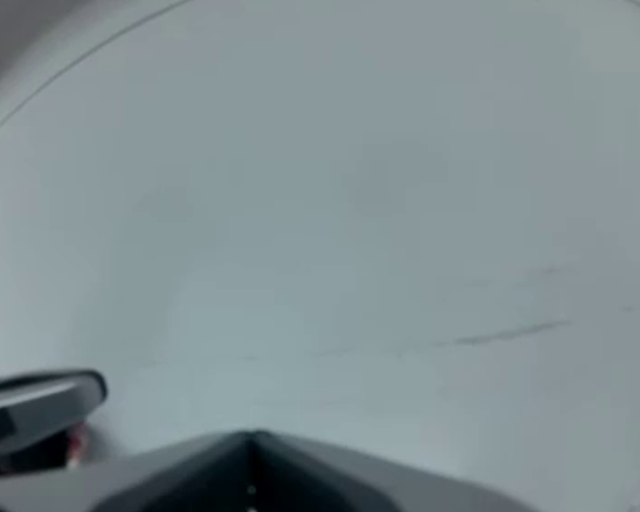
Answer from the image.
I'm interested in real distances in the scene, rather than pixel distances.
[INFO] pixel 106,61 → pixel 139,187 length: 21 inches
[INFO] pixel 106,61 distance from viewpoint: 26 inches
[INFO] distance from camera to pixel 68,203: 24 inches
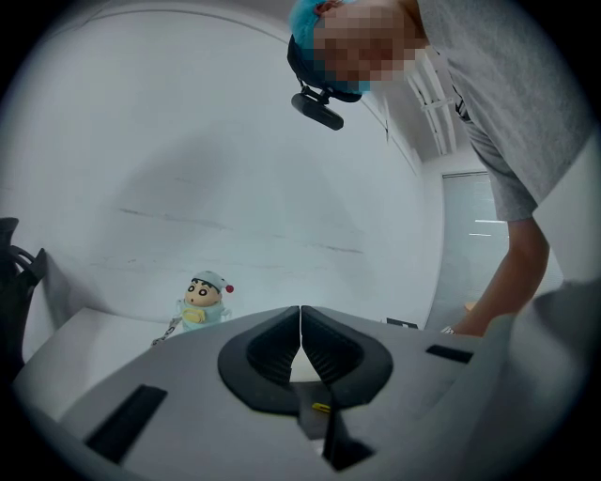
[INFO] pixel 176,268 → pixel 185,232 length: 4 inches
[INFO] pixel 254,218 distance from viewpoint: 17 inches
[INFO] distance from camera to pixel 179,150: 11 inches
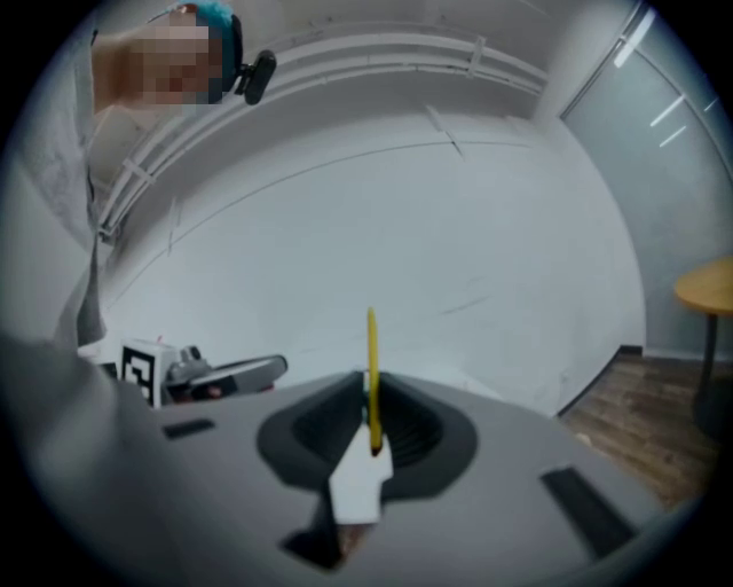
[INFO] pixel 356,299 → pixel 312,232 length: 18 inches
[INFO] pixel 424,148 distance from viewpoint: 37 inches
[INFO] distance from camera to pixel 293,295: 35 inches
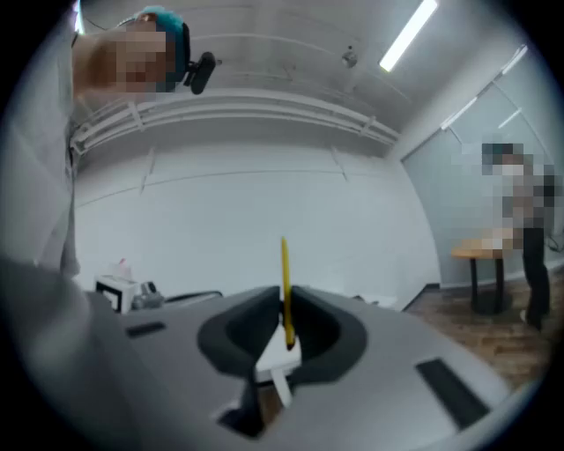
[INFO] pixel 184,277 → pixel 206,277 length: 8 inches
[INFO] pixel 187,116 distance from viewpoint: 41 inches
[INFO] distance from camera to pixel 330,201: 58 inches
